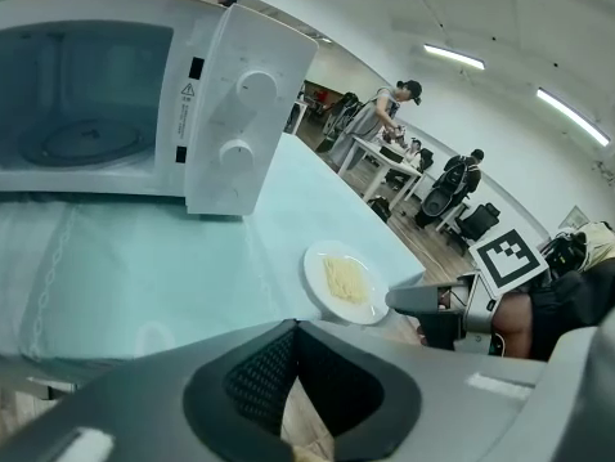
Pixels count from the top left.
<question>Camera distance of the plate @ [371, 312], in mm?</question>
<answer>Roughly 251 millimeters from the viewpoint.</answer>
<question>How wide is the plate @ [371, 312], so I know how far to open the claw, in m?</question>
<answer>The plate @ [371, 312]: about 0.151 meters.</answer>
